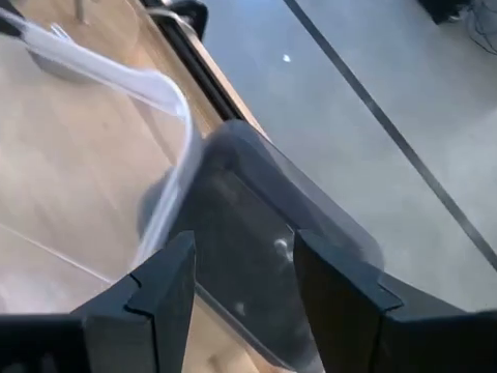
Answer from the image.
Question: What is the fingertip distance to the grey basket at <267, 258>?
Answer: 30.1 cm.

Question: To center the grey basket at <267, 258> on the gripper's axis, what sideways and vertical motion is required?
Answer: 5.1 cm to the right / 16.3 cm down.

